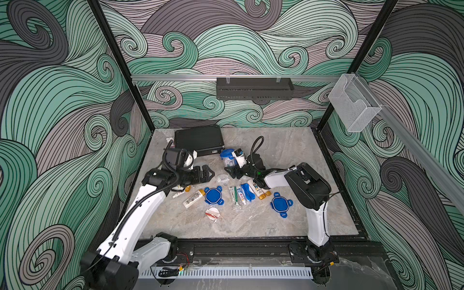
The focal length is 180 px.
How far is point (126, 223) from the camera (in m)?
0.424
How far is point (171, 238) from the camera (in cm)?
65.9
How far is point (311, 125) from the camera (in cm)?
126.8
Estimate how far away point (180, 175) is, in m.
0.606
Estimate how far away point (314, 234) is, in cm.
62.7
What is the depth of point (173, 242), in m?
0.655
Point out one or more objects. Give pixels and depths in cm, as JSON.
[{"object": "blue toothbrush packet", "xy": [249, 194], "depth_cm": 92.1}, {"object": "white tube orange cap", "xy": [201, 193], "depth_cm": 91.0}, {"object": "round red white packet", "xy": [213, 213], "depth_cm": 85.9}, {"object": "white perforated cable duct", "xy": [284, 271], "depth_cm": 71.4}]
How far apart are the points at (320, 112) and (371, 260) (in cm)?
82.3
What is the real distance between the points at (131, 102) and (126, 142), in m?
0.236
